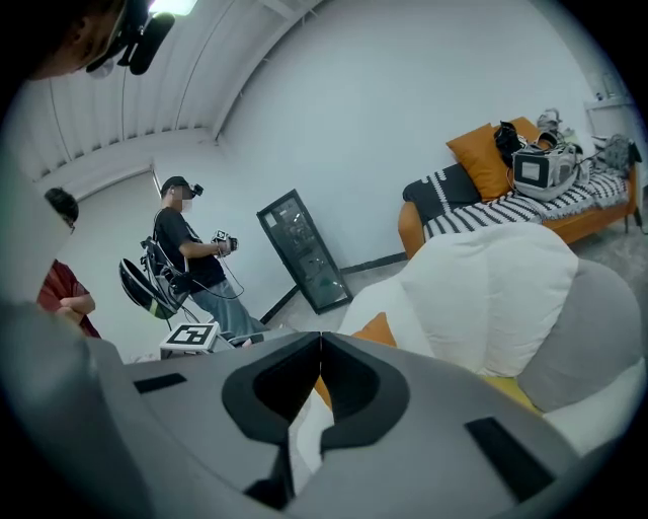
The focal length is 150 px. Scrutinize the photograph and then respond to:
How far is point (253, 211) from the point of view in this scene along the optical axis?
2041 mm

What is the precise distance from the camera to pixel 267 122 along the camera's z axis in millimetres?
1353

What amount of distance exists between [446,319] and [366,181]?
126.8cm

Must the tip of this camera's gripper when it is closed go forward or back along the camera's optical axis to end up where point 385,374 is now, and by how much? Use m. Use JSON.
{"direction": "back", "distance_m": 0.051}

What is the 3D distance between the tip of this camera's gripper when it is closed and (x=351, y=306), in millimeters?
395

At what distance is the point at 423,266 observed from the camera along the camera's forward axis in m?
0.36

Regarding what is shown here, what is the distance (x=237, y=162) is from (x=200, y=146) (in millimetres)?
631

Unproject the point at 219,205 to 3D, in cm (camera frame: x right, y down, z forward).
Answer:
(-133.0, -68.9, 170.4)

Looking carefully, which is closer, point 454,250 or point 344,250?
point 454,250

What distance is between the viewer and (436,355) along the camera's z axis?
12.63 inches

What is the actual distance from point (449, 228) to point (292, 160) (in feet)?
5.16

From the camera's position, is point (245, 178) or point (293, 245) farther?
point (245, 178)

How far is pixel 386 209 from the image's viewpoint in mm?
1281

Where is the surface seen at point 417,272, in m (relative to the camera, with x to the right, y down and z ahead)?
(0.256, 0.036, 0.371)

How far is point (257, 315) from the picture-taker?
71.03 inches

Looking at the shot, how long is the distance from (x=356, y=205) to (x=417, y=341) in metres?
1.29

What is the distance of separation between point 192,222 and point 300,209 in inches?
53.78

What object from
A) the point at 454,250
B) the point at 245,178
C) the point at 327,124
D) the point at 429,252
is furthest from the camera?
the point at 245,178

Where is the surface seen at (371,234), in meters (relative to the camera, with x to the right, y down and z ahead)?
(0.488, -0.239, 1.479)

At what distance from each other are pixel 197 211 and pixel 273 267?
1225 mm

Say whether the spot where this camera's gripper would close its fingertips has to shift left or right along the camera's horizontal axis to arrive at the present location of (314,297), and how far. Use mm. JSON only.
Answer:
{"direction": "left", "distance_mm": 66}

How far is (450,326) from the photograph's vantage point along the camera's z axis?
11.48 inches

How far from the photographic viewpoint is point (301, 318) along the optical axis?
60.48 inches

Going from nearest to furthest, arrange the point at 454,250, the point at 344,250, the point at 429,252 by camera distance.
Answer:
the point at 454,250 < the point at 429,252 < the point at 344,250

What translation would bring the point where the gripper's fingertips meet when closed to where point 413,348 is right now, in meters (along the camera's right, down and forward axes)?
(0.254, 0.189, 0.237)

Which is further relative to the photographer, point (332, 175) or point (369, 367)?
point (332, 175)

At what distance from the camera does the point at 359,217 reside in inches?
57.09
